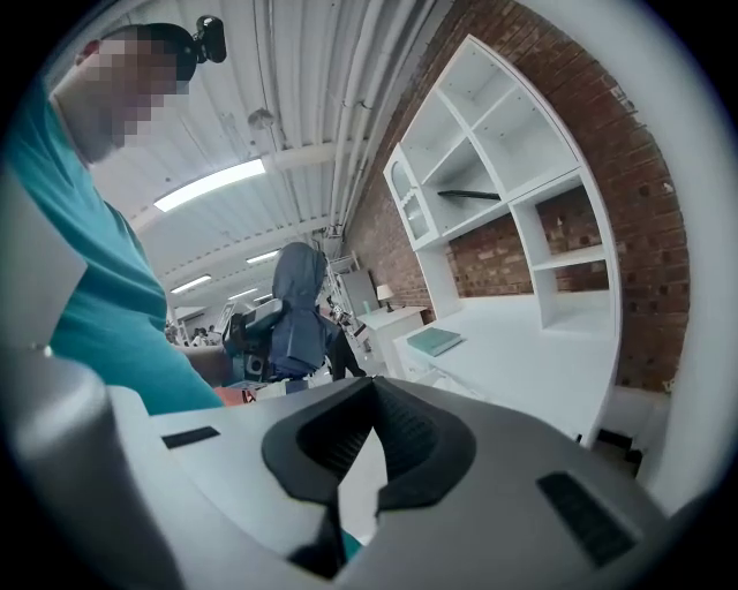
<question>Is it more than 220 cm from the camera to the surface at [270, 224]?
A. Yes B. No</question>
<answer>A. Yes</answer>
